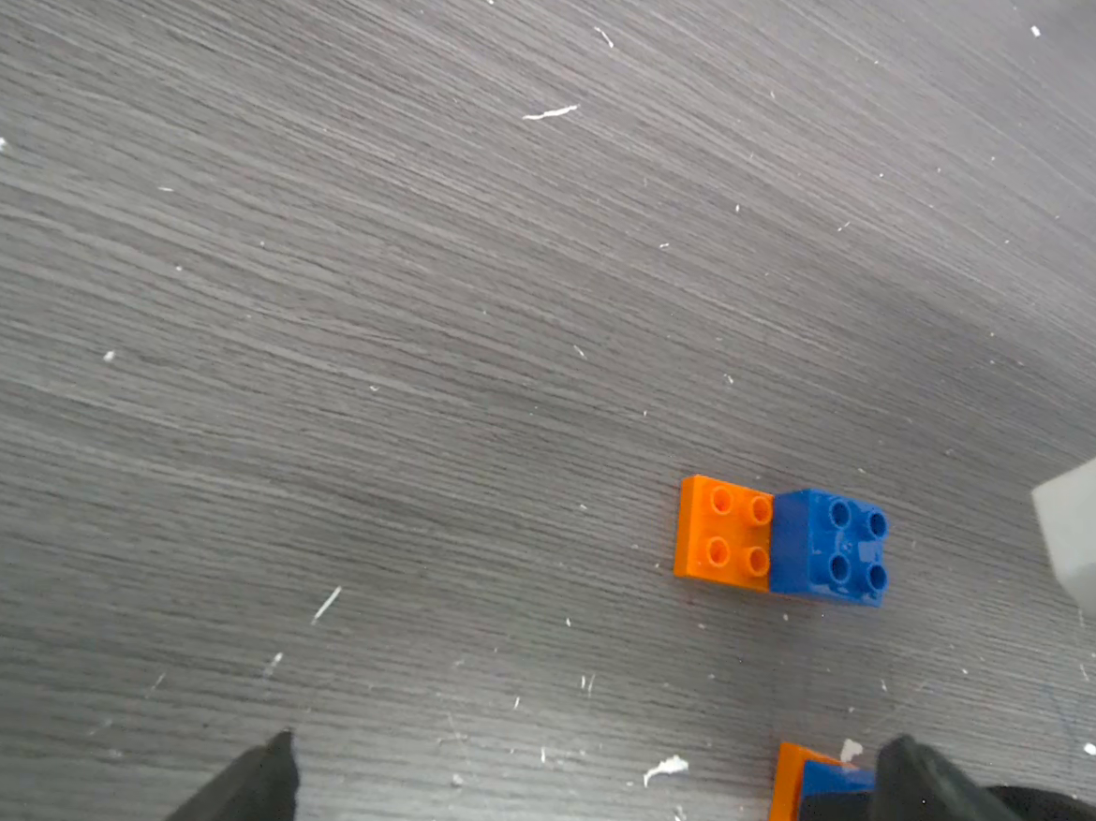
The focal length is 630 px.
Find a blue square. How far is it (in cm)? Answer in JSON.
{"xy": [831, 531], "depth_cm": 20.5}
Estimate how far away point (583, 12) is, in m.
0.251
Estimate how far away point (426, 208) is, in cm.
20.6
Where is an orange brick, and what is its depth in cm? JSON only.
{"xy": [724, 515], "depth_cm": 21.5}
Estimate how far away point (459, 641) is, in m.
0.181
